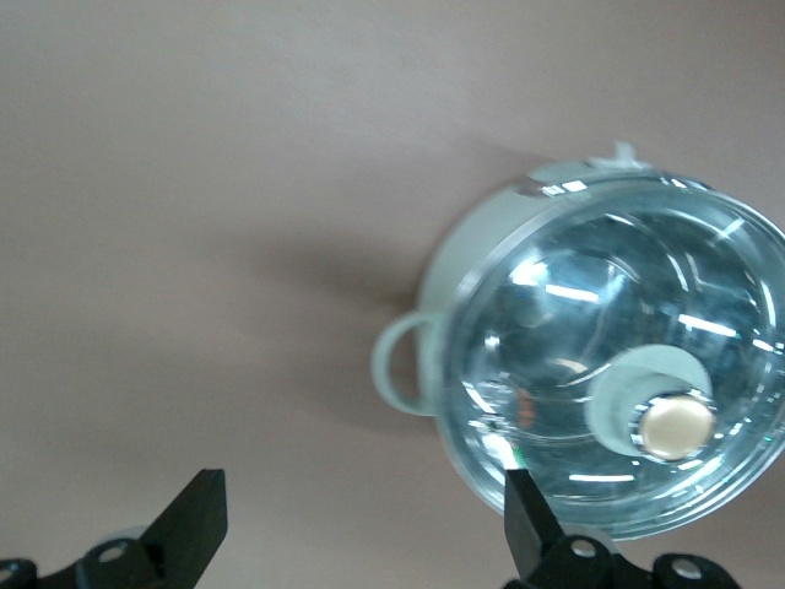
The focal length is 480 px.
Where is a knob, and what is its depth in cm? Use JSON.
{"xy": [675, 426], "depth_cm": 23.1}
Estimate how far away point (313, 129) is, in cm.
37.3
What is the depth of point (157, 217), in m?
0.388
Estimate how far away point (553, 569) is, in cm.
9.7
